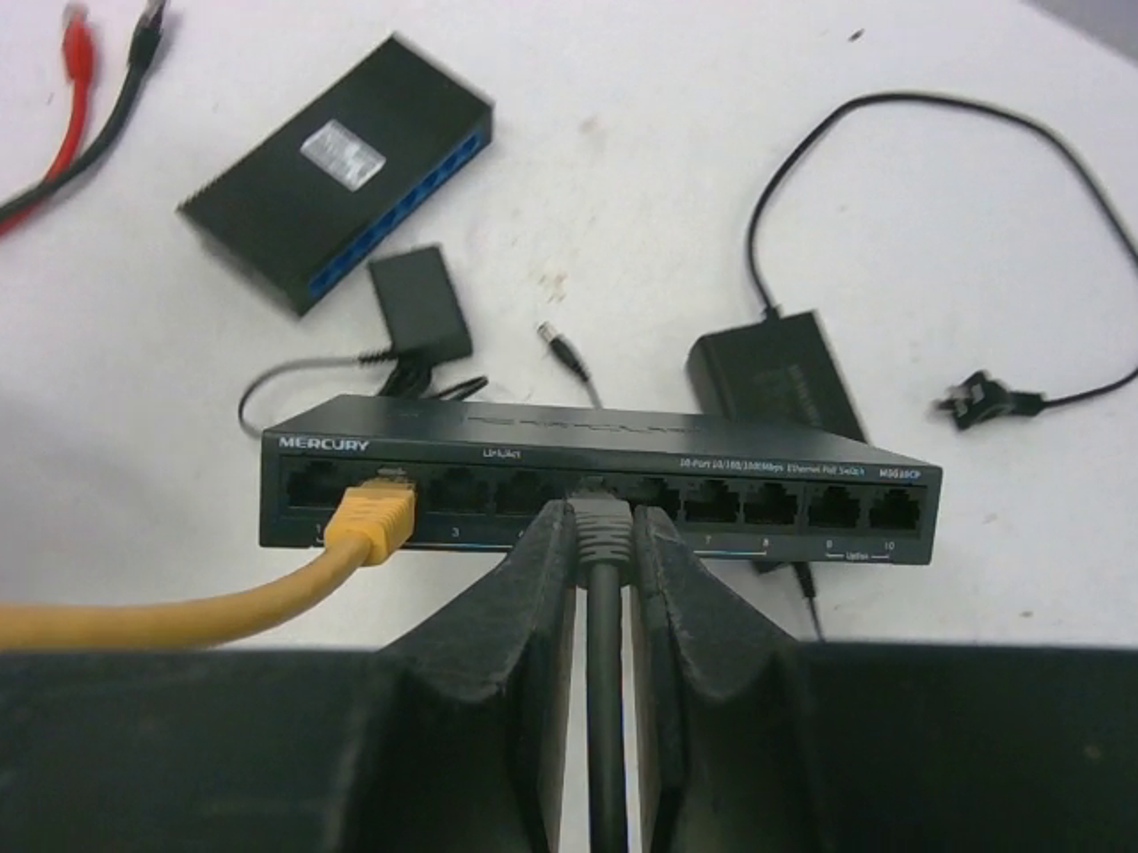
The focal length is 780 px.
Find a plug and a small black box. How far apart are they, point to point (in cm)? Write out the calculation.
Plug: at (977, 400), depth ≈ 36.3 cm
Small black box: at (328, 185), depth ≈ 35.5 cm
Gap in the image plane ≈ 31.9 cm
Depth gap = 36.3 - 35.5 = 0.8 cm
Straight-line distance = √(gap in the image plane² + depth gap²) = √(31.9² + 0.8²) = 31.9 cm
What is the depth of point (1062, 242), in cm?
42.7
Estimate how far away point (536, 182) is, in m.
0.40
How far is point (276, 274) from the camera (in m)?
0.34
